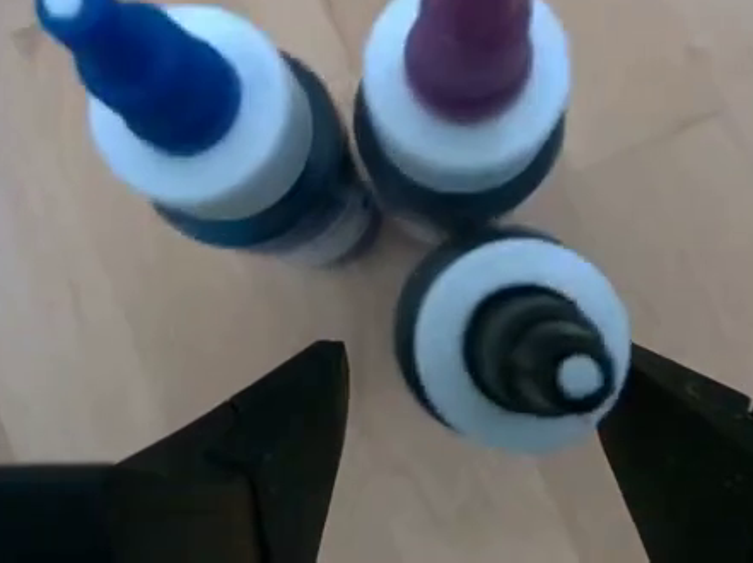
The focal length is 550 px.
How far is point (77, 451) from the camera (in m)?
0.17
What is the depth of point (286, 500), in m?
0.07
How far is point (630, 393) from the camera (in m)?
0.09
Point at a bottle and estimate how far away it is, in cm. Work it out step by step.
Location: (217, 133)
Edges: (137, 190), (269, 43)
Span in the image = √((269 − 137)² + (190 − 43)²) = 198 px
Physical span ≈ 2.7 cm
Distance = focal length × physical span / span in the image = 550 × 2.7 / 198 = 7.5 cm
